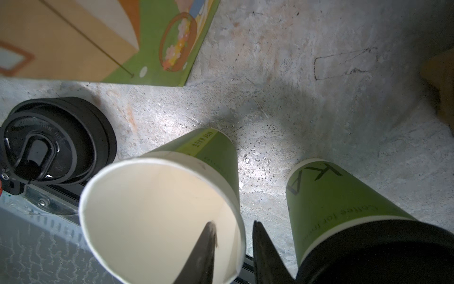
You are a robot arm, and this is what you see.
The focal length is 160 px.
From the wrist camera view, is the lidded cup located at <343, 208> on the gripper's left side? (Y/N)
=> N
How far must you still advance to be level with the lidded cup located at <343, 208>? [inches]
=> That'd be 0.2 inches.
